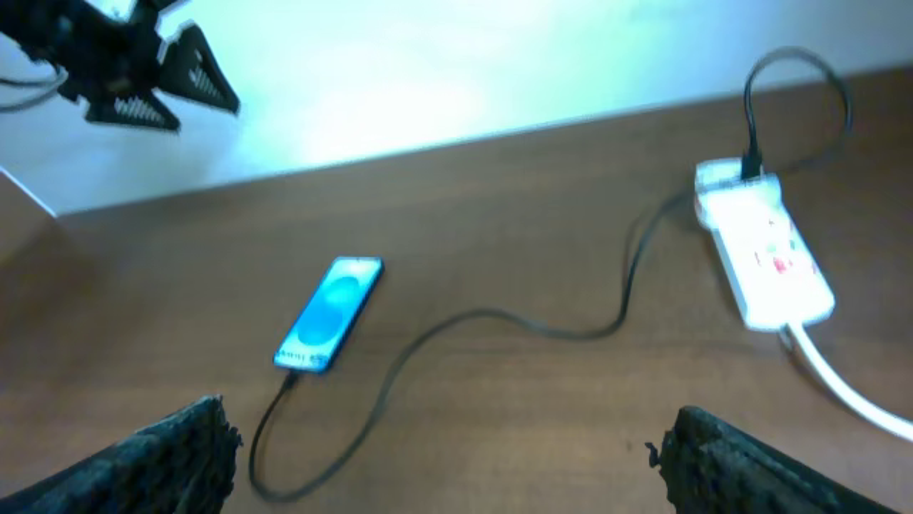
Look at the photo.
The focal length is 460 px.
Q1. If this picture were rotated 180 degrees, would the phone end up to the right or left of the white adapter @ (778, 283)?
A1. Right

Q2. To put a marker next to the phone on the side nearest the white adapter, should it go on the left or right of the phone in the photo?
A2. Right

